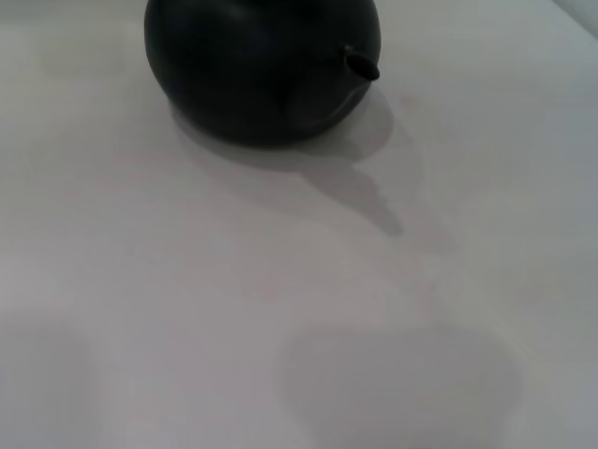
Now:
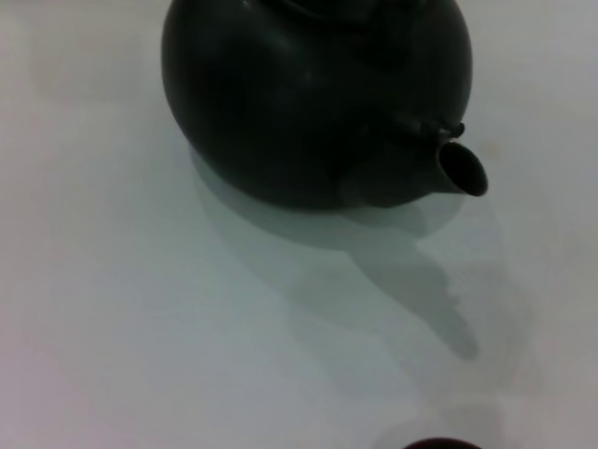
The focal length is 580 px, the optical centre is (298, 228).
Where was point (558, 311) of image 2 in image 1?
[463, 204]
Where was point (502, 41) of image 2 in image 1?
[417, 26]
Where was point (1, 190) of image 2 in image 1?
[25, 142]
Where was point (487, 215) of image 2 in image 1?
[408, 145]
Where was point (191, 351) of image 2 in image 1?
[184, 238]
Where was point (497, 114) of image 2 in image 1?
[414, 77]
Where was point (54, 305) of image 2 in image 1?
[76, 213]
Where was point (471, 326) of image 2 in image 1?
[397, 215]
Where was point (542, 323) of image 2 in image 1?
[451, 211]
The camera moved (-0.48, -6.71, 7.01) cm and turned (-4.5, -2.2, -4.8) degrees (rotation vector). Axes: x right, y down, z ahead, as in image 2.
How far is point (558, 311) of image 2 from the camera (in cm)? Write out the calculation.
Match in image 1: (463, 204)
Lens distortion: small
Without the rotation = (463, 204) rotated by (4.5, 2.2, 4.8) degrees = (492, 173)
Shift in y = 173 - 311 = -138 px
Pixels from centre = 173 - 228 = -55 px
Depth = (focal length * move down - pixels from centre * move ahead) / shift = (580 * (-6.71) - (-55) * 7.01) / (-138) = (-3891.8 - (-385.55)) / (-138) = -3506.25 / (-138) = 25.4 cm
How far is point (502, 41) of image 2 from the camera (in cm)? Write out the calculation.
Match in image 1: (417, 26)
Lens distortion: small
Without the rotation = (417, 26) rotated by (4.5, 2.2, 4.8) degrees = (464, -17)
Shift in y = -17 - 41 = -58 px
Pixels from centre = -17 - 228 = -245 px
Depth = (focal length * move down - pixels from centre * move ahead) / shift = (580 * (-6.71) - (-245) * 7.01) / (-58) = (-3891.8 - (-1717.45)) / (-58) = -2174.35 / (-58) = 37.5 cm
